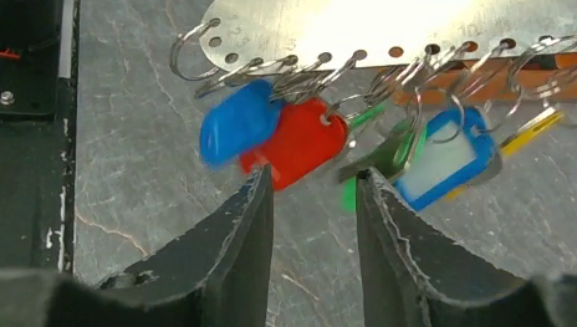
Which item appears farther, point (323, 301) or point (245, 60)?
point (323, 301)

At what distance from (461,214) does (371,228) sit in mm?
444

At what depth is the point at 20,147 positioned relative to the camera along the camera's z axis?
1.384 ft

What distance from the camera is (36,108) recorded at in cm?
44.0

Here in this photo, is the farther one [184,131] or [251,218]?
[184,131]

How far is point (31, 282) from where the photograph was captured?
0.118 feet

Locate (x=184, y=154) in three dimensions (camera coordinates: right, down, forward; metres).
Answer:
(-0.088, -0.008, 0.467)

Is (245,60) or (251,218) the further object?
(245,60)

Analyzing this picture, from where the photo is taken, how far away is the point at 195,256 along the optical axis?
8.8cm

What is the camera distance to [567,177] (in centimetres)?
61.4

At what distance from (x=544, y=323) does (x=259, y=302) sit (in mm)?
80

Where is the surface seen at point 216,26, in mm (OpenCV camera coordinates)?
(-22, -43, 166)

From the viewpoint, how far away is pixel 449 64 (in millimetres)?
141

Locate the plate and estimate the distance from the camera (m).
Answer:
(493, 3), 0.144 m

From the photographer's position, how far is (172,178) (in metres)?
0.448

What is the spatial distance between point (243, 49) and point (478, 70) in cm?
6.8

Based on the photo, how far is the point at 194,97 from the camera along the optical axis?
1.687 feet
